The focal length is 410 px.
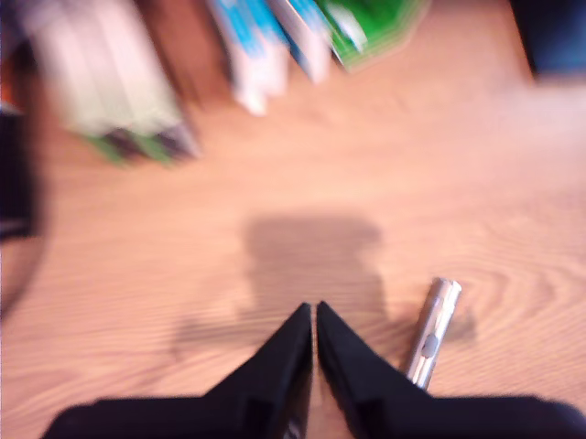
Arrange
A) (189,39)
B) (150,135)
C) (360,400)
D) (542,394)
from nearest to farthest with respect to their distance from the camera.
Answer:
(360,400) → (542,394) → (150,135) → (189,39)

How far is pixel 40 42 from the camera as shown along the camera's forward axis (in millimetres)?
369

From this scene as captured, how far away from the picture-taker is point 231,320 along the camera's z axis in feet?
0.987

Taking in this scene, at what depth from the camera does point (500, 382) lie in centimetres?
26.8

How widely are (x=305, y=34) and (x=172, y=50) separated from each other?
0.149 metres

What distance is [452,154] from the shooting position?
0.340 meters

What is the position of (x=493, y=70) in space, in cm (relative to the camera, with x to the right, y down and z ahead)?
(16.8, -14.0, 37.0)

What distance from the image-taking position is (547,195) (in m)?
0.318

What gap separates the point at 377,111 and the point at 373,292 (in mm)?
164

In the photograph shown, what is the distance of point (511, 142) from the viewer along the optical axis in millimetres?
340

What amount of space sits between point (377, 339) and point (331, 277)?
5.5cm

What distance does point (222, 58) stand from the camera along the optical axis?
1.324 feet

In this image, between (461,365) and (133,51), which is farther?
(133,51)

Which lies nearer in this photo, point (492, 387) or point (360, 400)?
point (360, 400)

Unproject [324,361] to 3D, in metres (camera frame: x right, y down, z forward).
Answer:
(0.006, 0.035, 0.109)

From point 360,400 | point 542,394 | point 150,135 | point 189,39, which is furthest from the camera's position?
point 189,39

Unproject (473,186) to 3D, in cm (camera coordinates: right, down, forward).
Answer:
(13.4, -3.3, 32.7)

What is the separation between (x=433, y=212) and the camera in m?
0.321

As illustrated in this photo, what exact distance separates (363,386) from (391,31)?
1.279 ft

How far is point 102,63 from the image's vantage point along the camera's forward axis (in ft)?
1.122

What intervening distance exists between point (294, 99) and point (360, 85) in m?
0.061

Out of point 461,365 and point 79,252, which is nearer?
point 461,365

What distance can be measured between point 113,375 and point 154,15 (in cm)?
35.8
